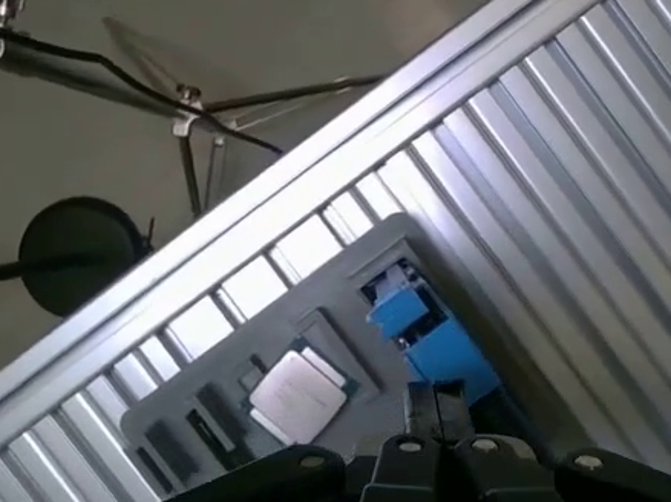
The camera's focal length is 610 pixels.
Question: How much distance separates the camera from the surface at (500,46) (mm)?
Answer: About 346mm from the camera.

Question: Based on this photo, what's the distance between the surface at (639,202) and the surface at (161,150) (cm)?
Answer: I'd say 95.8cm.

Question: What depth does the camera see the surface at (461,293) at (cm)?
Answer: The camera is 34.6cm from the surface at (461,293).

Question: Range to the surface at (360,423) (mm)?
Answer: 346mm from the camera.

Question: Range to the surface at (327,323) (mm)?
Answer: 339mm or so.

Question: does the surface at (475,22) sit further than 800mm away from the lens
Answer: No.

